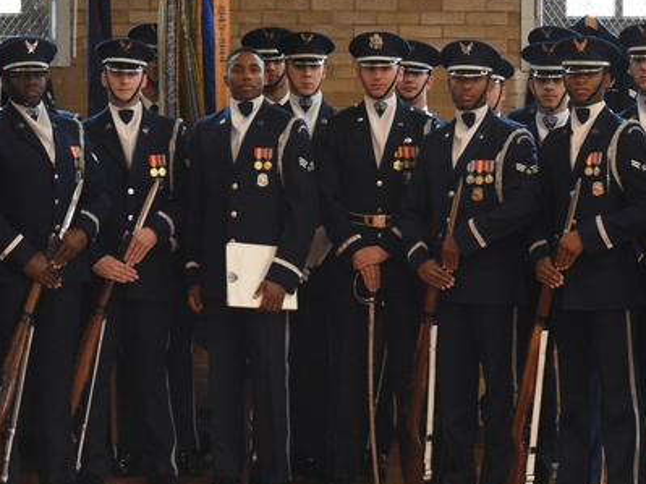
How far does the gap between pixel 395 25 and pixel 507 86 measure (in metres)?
0.65

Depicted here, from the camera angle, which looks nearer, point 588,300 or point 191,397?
point 588,300

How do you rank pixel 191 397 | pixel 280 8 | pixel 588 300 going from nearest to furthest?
pixel 588 300 < pixel 191 397 < pixel 280 8

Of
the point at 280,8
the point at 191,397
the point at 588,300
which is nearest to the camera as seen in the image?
the point at 588,300

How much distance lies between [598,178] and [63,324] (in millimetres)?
2016

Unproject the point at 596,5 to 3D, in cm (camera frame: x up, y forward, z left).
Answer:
(122, 909, -141)

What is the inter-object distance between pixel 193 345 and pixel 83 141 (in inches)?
58.4

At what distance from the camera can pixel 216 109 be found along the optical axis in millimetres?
7547

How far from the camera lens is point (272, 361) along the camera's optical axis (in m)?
6.53

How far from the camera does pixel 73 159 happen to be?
650 centimetres

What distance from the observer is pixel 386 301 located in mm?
6649

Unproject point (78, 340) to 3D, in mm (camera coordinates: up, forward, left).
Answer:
(-373, 6657, 923)

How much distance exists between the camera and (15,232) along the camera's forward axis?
6.41m

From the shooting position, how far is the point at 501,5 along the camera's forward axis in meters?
8.88

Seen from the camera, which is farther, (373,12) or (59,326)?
(373,12)

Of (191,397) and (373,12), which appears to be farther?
(373,12)

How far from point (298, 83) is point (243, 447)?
1457 mm

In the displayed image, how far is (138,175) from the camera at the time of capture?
666 centimetres

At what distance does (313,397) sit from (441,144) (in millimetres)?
1285

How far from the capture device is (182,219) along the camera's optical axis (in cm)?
678

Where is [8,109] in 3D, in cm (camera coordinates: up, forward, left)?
(49, 651, 116)

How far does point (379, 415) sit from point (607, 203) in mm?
1280

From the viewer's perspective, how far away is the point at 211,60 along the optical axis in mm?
7542
